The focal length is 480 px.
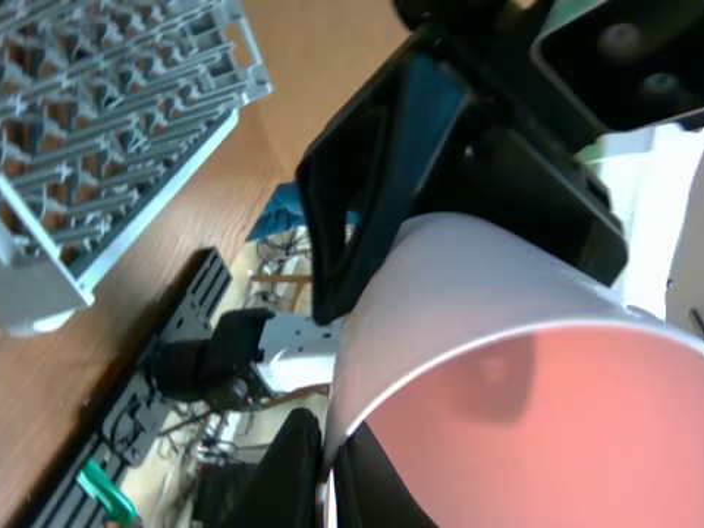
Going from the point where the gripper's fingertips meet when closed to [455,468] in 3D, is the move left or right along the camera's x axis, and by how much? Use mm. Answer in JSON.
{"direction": "right", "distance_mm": 35}

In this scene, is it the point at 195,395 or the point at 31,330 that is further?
the point at 195,395

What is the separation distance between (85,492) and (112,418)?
0.065m

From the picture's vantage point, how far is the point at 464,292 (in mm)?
87

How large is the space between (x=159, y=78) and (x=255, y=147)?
0.933 ft

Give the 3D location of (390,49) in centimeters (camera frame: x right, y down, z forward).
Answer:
(6.3, -35.7, 79.6)

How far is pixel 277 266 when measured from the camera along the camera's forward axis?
2.505 m

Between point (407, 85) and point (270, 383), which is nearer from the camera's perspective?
point (407, 85)

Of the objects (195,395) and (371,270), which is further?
(195,395)

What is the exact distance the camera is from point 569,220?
0.556ft

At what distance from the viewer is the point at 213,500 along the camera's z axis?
1.723 meters

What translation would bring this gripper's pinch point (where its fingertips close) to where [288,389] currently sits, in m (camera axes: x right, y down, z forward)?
(-0.053, 0.085, 0.353)

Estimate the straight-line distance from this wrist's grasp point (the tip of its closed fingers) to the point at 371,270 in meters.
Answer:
0.044

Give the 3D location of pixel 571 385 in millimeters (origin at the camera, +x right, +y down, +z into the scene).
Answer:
(53, 29, 118)

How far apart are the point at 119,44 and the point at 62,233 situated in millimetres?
243

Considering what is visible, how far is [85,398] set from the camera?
0.440 metres

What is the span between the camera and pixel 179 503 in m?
1.670

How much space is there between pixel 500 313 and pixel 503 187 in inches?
3.91

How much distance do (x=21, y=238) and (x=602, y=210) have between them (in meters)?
0.359

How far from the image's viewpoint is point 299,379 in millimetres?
439

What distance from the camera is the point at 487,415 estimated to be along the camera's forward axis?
0.430 feet

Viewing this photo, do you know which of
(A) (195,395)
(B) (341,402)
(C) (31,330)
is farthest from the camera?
(A) (195,395)

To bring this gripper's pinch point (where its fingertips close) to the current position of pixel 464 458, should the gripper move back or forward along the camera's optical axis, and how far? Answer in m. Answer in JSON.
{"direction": "forward", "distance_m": 0.035}

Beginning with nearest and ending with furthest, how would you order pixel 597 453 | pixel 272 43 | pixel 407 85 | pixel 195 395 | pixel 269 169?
1. pixel 597 453
2. pixel 407 85
3. pixel 195 395
4. pixel 272 43
5. pixel 269 169

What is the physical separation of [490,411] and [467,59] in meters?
0.107

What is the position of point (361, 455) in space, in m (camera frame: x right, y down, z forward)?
(0.001, 0.029, 0.072)

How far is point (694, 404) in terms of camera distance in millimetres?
94
